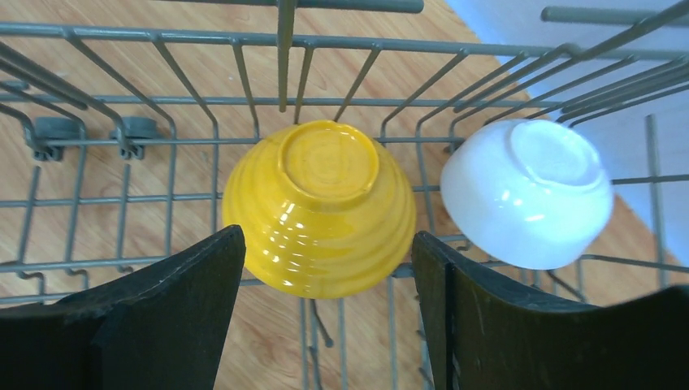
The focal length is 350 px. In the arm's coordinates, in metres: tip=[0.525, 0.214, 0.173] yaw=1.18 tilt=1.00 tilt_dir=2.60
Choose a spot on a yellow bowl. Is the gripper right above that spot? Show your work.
Yellow bowl: at (319, 197)
Spot straight below the gripper: (314, 234)
Error right in the image ≈ 0.001 m
Error up in the image ≈ 0.019 m
Image right, in the arm's axes = (cos(yaw), sin(yaw)) = (cos(1.18), sin(1.18)) = (0.381, 0.925)
Image up, in the arm's axes = (-sin(yaw), cos(yaw)) = (-0.925, 0.381)
Move = error right × image right + error up × image up = 0.001 × (0.381, 0.925) + 0.019 × (-0.925, 0.381) = (-0.017, 0.008) m
Target = tip + move = (0.525, 0.214) + (-0.017, 0.008) = (0.508, 0.222) m
Distance to move = √((-0.017)² + 0.008²) = 0.019 m
Lined up (within 0.02 m)? 0.019 < 0.02, so yes
